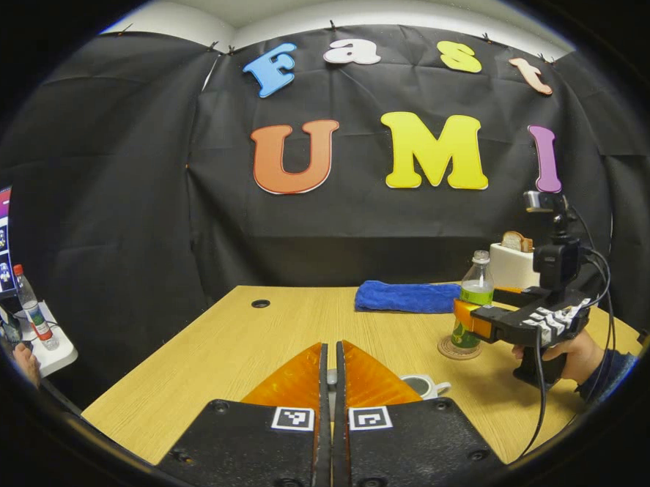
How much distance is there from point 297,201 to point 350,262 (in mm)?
270

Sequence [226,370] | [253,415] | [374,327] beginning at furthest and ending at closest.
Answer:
[374,327], [226,370], [253,415]

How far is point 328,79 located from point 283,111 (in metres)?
0.232

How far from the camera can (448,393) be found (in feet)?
0.772

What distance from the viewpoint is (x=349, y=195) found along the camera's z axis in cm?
69.0

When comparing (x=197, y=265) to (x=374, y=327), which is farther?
(x=197, y=265)

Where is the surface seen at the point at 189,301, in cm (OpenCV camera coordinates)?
(-49.3, 23.5, 72.5)

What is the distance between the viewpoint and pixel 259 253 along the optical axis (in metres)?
0.755

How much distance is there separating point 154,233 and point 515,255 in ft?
3.507

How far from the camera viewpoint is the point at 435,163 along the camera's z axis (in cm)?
62.2

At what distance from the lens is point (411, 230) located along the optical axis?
65.6cm

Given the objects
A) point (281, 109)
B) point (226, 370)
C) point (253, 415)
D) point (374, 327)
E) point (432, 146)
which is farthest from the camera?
point (281, 109)

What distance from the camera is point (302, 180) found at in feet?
2.349

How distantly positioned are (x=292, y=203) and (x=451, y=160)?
0.526m

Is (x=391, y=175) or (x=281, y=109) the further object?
(x=281, y=109)

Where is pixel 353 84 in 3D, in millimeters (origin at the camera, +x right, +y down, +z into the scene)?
(99, -653, 658)

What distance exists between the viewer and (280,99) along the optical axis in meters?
0.726

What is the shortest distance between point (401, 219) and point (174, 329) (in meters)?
0.873

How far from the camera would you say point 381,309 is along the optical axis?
1.769 feet

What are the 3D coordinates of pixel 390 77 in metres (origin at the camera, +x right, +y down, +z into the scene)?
(0.230, -0.682, 0.619)

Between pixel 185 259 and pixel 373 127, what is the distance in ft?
2.675

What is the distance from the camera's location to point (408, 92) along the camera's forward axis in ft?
2.007
